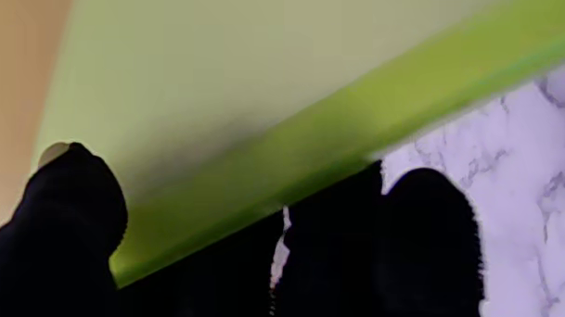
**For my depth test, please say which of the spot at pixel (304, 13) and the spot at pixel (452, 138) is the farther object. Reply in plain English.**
The spot at pixel (452, 138) is the farther one.

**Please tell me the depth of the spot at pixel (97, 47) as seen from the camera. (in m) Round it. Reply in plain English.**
The camera is 0.14 m from the spot at pixel (97, 47).

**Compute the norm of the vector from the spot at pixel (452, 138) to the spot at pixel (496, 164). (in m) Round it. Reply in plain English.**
Around 0.03 m.

